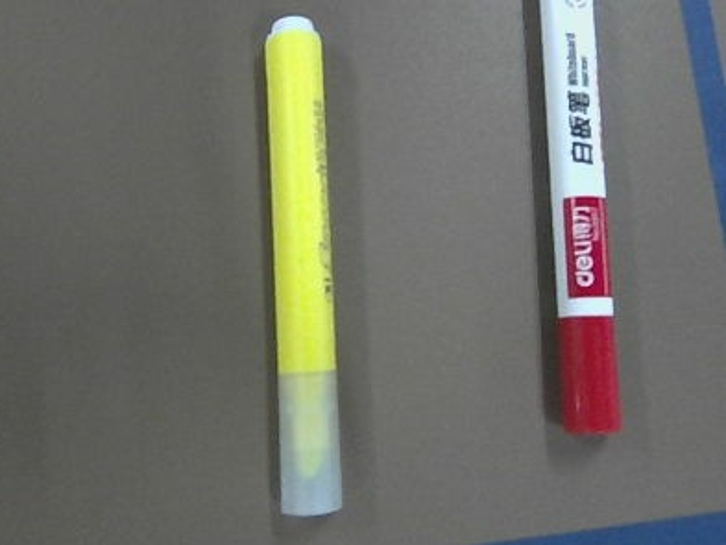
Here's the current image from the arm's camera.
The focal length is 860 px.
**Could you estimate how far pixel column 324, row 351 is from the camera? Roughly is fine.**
Pixel column 324, row 351 is at a depth of 23cm.

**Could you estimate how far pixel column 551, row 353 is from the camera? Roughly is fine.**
Pixel column 551, row 353 is at a depth of 25cm.

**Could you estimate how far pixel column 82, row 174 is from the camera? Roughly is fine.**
Pixel column 82, row 174 is at a depth of 23cm.

